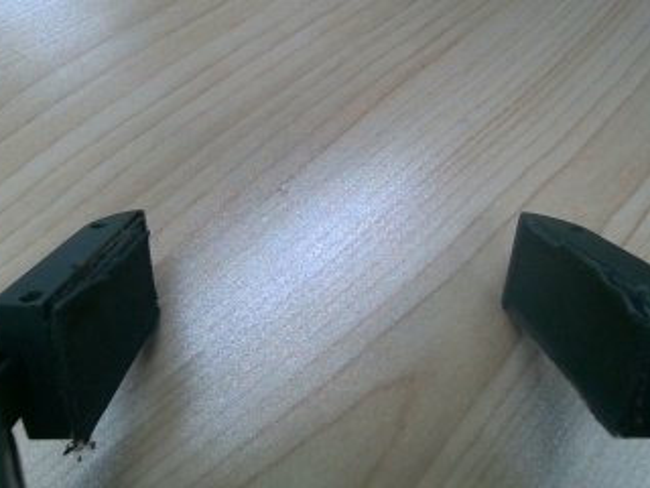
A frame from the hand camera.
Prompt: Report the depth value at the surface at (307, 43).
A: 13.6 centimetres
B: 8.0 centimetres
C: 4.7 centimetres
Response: A: 13.6 centimetres

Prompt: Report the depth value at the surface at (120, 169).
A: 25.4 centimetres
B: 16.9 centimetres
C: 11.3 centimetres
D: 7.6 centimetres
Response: C: 11.3 centimetres

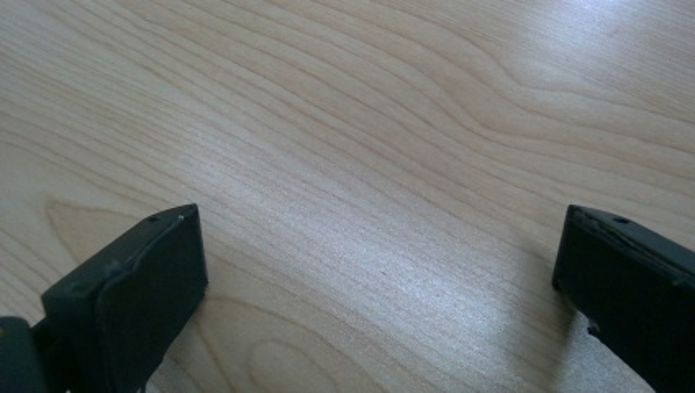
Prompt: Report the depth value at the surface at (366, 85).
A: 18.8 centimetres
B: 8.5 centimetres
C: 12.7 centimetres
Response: C: 12.7 centimetres

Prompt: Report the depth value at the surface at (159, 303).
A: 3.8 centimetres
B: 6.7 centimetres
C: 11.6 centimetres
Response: B: 6.7 centimetres

